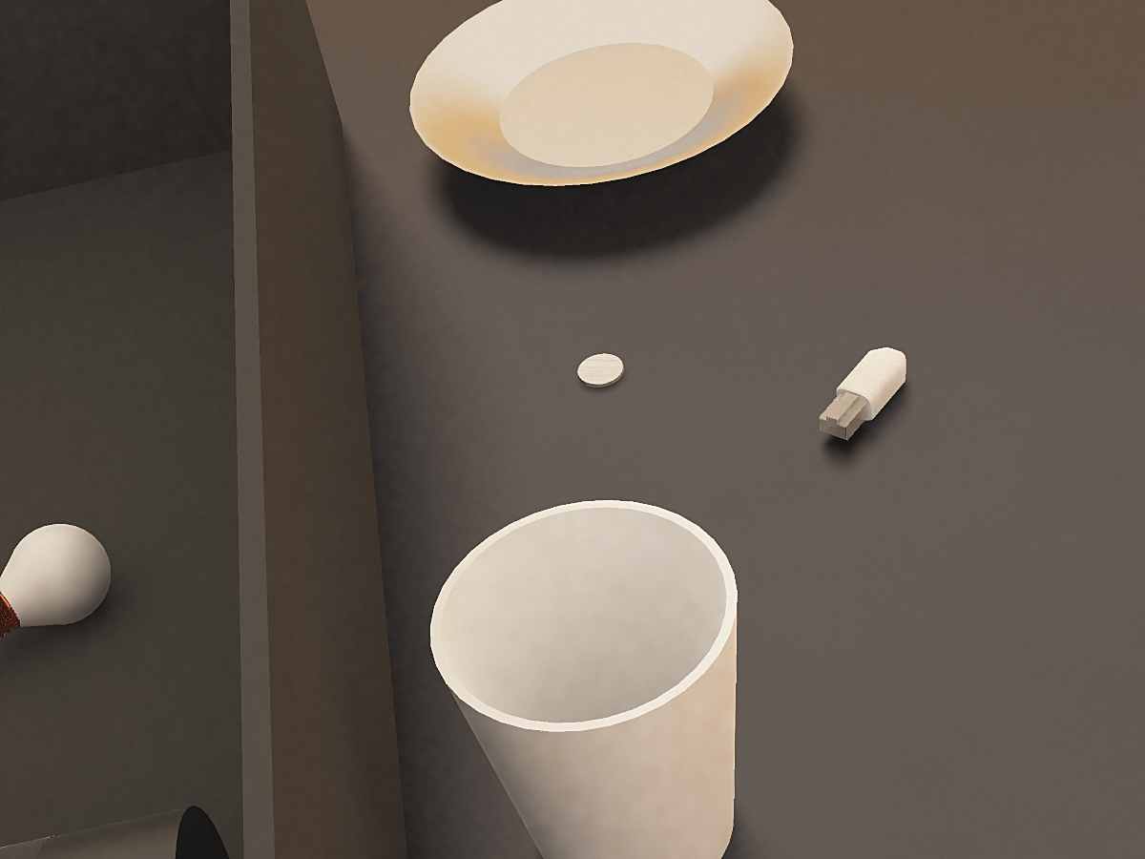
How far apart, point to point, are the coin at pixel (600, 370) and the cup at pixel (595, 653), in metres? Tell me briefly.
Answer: Going straight from the coin at pixel (600, 370) to the cup at pixel (595, 653) covers 0.19 m.
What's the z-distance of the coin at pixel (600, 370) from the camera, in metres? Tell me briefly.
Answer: From the viewpoint of this photo, the coin at pixel (600, 370) is 0.82 m away.
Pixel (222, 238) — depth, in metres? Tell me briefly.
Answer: The range from the camera to pixel (222, 238) is 0.94 m.
